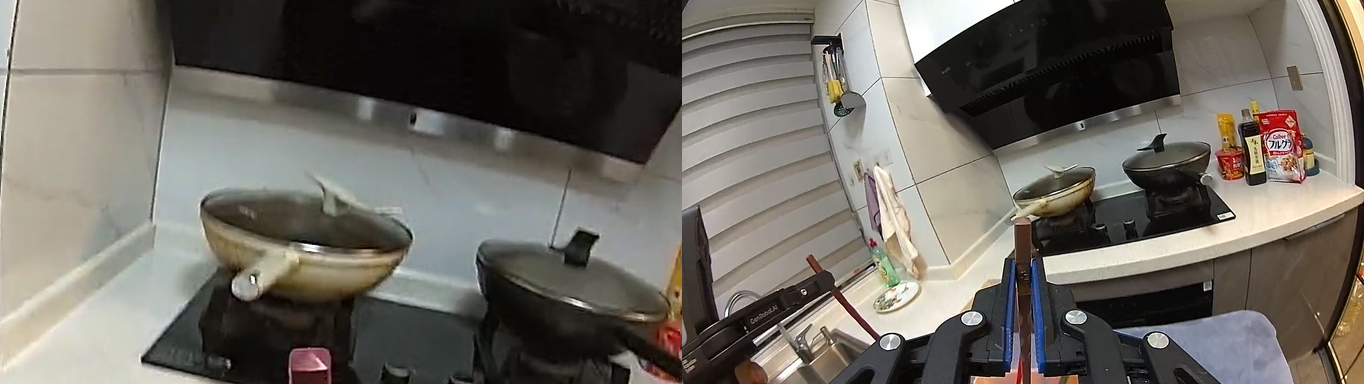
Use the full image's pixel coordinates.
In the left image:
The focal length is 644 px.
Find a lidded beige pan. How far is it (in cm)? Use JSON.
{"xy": [302, 249], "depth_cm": 84.5}
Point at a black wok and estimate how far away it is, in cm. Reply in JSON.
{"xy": [570, 298], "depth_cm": 83.4}
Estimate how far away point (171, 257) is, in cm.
124.9
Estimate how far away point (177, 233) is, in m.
1.293
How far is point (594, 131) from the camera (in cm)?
104.9
